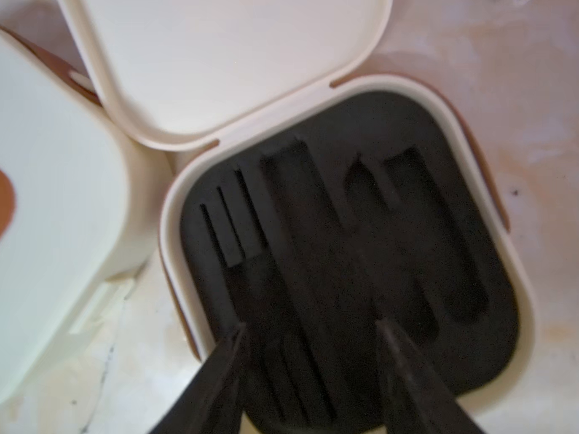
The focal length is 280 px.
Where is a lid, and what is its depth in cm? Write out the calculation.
Location: (210, 25)
Edge pixels: (79, 44), (375, 44)
Apparent size = 375 - 79 = 296 px
Actual size: about 11.8 cm
Distance = focal length * actual size / apparent size = 280 * 11.8 / 296 = 11.2 cm
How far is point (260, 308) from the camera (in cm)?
10.1
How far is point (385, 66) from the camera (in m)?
0.11
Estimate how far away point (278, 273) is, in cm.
10.1
